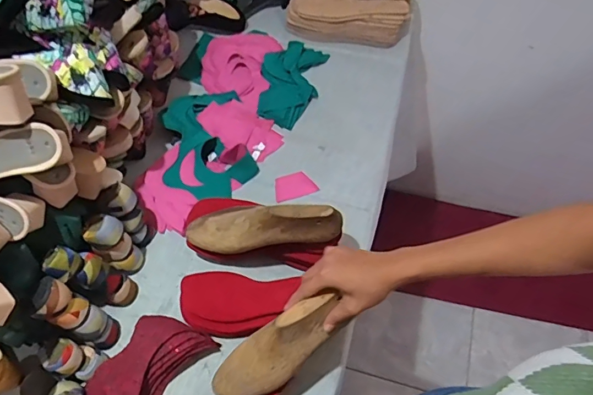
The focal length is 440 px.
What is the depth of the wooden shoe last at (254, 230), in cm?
67.3
